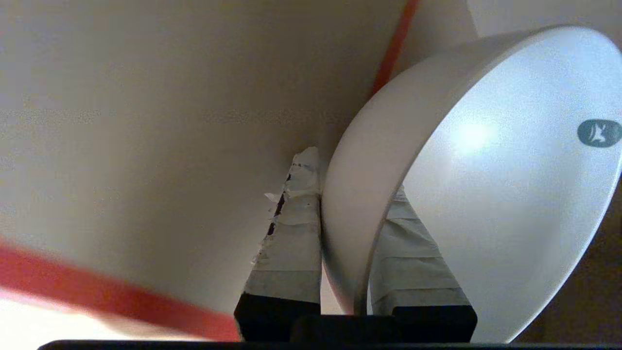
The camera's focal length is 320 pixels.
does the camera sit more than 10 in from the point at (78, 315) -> No
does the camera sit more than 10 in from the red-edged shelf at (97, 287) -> No
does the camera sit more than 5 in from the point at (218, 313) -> Yes
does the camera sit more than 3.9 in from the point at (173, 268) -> Yes
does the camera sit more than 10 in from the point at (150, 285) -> No
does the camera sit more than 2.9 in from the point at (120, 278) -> Yes
